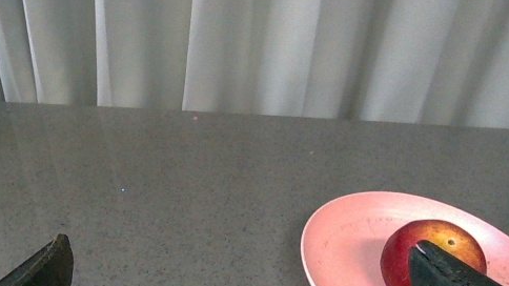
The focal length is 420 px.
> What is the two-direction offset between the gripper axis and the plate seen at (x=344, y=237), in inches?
It's 5.9 in right and 8.8 in down in the gripper's frame.
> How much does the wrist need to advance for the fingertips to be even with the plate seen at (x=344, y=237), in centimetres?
Still 27.5 cm.
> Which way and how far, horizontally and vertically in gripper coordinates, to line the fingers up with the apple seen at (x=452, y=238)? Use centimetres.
In gripper coordinates, pointing the fingers straight at the apple seen at (x=452, y=238) calls for a shift of 20.7 cm right and 16.0 cm down.
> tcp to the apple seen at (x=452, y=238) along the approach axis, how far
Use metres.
Around 0.196 m forward.
